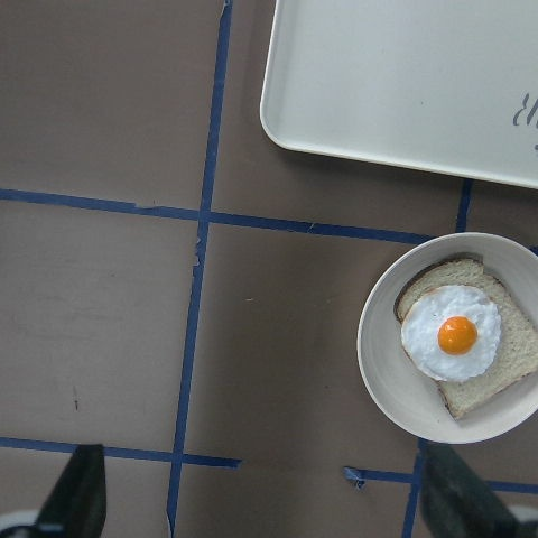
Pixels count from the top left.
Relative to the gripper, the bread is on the right.
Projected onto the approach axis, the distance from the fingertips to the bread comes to 32 cm.
